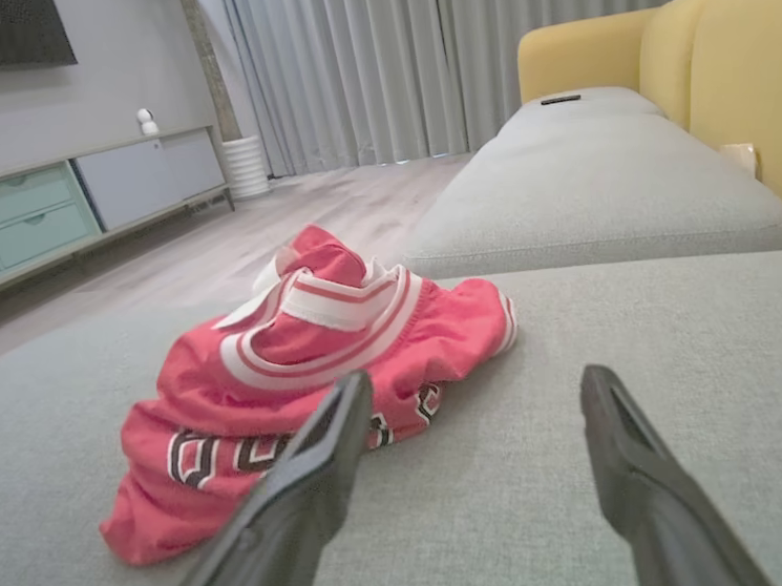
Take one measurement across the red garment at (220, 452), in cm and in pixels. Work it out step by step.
Physical size ≈ 21.3 cm
Endpoints: (111, 548), (422, 278)
Size in the image = √((422 - 111)² + (548 - 278)²) = 412 px
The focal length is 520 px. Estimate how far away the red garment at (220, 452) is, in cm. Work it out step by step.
Depth = focal length × physical size / size in the image = 520 × 21.3 / 412 = 26.9 cm
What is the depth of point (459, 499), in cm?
23.7
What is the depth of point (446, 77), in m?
3.674
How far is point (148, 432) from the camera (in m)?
0.253
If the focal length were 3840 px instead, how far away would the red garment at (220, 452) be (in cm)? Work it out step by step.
Depth = focal length × physical size / size in the image = 3840 × 21.3 / 412 = 198.5 cm
